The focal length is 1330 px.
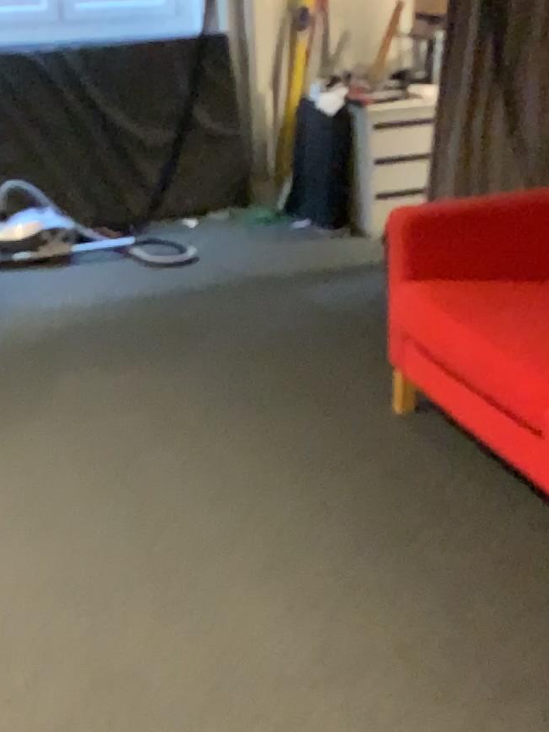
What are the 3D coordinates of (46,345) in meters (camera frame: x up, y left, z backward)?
(0.07, 0.81, -4.77)

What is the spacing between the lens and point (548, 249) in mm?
3962

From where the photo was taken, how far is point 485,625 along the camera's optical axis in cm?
286

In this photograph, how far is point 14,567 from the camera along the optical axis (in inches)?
127

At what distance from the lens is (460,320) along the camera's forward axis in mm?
3580

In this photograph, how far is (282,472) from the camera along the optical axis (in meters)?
3.68

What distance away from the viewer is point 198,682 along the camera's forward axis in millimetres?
2714

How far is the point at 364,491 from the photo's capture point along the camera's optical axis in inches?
139

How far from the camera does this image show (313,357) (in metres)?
4.56

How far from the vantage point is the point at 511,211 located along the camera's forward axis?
3.96 metres
